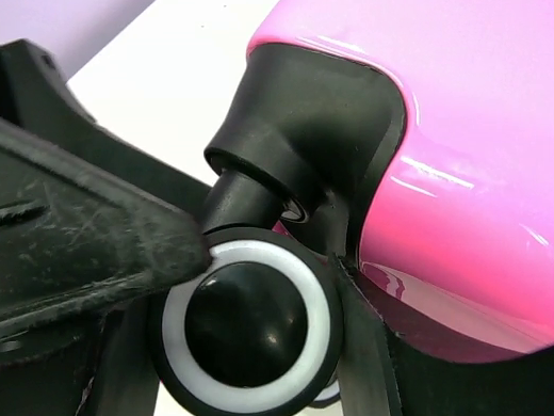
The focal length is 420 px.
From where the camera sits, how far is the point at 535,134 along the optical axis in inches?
4.07

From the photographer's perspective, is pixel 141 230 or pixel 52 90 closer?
pixel 141 230

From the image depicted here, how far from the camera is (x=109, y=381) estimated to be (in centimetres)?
8.2

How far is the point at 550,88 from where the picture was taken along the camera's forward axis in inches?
4.24

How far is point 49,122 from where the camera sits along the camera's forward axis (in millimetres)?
165

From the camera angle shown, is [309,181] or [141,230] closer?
[141,230]

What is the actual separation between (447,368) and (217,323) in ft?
0.223

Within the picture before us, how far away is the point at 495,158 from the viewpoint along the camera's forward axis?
0.103 meters

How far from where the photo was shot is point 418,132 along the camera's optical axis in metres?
0.111

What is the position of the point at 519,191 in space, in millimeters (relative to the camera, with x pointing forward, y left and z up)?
(100, -57, 4)

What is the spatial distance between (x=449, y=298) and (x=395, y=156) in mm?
40

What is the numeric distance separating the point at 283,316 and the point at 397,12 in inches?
3.76

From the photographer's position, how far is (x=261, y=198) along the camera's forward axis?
13.5cm

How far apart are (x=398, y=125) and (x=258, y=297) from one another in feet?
0.194

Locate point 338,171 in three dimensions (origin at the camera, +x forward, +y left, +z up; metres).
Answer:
(0.124, -0.018, 0.011)

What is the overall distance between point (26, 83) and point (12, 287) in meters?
0.135

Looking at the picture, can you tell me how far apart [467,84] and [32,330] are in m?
0.114

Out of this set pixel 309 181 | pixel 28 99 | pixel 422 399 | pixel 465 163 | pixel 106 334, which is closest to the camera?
pixel 422 399

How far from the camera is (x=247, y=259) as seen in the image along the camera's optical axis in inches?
4.49

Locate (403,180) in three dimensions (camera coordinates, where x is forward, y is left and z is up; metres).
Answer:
(0.109, -0.032, 0.007)

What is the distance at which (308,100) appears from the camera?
0.417 ft

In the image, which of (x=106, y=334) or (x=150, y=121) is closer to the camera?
(x=106, y=334)

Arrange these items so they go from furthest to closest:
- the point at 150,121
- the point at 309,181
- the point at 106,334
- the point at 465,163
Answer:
the point at 150,121
the point at 309,181
the point at 465,163
the point at 106,334
